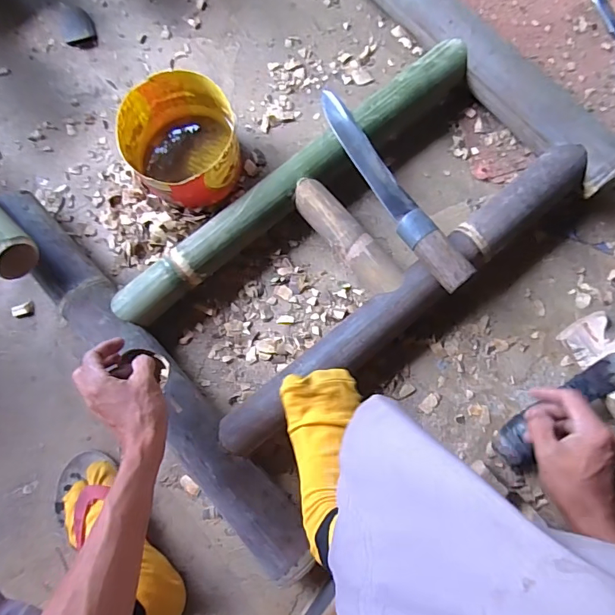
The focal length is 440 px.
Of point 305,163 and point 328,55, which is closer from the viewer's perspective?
point 305,163

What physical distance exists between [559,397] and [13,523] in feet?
2.182

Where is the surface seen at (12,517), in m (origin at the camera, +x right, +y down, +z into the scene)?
(-0.385, 0.274, 0.560)

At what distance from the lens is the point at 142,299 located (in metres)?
0.544

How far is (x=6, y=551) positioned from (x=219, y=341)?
381 millimetres

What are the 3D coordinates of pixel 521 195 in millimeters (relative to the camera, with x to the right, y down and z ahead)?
(267, -140, 561)

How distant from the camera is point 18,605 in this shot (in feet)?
1.277

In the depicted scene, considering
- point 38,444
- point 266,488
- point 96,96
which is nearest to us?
point 266,488

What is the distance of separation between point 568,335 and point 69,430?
65.9 centimetres

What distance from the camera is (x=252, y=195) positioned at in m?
0.573

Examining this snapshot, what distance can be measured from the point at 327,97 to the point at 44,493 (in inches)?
25.42

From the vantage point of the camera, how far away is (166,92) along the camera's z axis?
584mm

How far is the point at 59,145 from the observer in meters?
0.637

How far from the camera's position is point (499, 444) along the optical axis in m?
0.548

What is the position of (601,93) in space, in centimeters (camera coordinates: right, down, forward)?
(41.9, -30.4, 64.6)

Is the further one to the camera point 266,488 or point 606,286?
point 606,286

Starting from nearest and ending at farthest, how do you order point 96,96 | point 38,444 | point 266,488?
point 266,488 → point 38,444 → point 96,96

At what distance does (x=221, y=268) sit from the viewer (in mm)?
609

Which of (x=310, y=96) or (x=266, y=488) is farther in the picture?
(x=310, y=96)

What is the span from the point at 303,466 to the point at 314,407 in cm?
6.4

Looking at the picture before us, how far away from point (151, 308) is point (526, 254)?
0.510 metres

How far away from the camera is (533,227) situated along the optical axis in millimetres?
623

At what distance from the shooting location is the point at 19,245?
490mm
